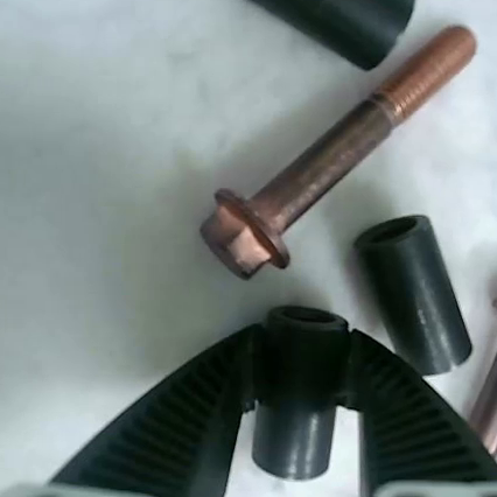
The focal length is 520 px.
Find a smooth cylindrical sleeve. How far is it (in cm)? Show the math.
Location: (302, 384)
Edges: (288, 479), (311, 308)
Size in pixels = sqrt((311 - 288)^2 + (479 - 308)^2) = 173 px
Real size ≈ 4.0 cm
Distance from the camera = focal length * real size / size in pixels = 520 * 4.0 / 173 = 12.0 cm
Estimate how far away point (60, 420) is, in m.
0.118
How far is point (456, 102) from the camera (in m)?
0.134
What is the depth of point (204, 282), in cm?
12.2
